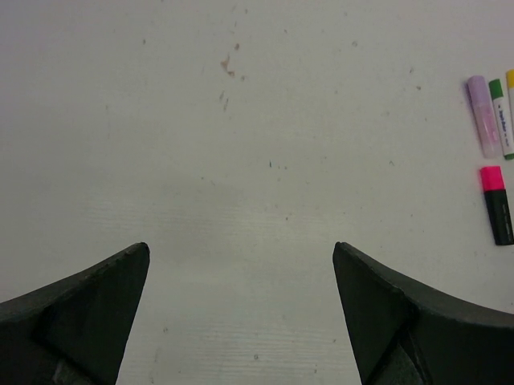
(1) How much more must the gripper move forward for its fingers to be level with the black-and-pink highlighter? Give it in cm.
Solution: 19.9 cm
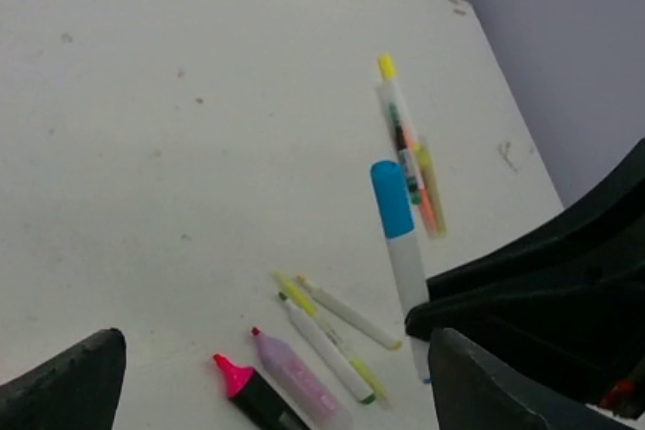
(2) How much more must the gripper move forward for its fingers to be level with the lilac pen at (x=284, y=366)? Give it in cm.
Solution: 12.8 cm
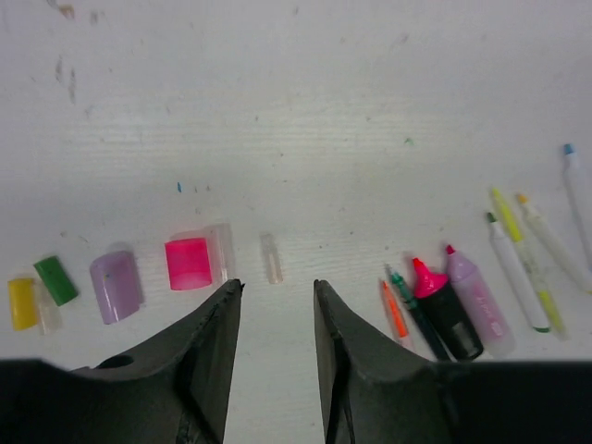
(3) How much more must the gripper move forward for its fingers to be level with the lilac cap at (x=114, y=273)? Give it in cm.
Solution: 4.3 cm
